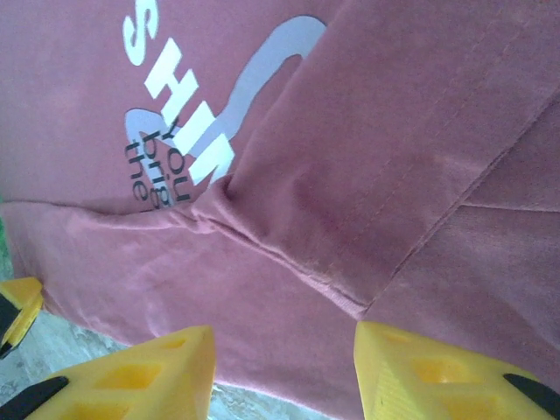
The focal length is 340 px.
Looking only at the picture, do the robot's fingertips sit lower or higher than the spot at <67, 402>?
In the picture, the robot's fingertips appear higher than the spot at <67, 402>.
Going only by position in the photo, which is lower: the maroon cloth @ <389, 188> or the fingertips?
The fingertips are lower in the photo.
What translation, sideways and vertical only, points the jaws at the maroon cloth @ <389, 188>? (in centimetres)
The lateral and vertical move bringing the gripper in line with the maroon cloth @ <389, 188> is 3.1 centimetres right and 3.5 centimetres up.
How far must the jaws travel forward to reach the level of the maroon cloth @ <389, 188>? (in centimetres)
For the fingertips to be even with the maroon cloth @ <389, 188>, the arm must advance 2.4 centimetres.
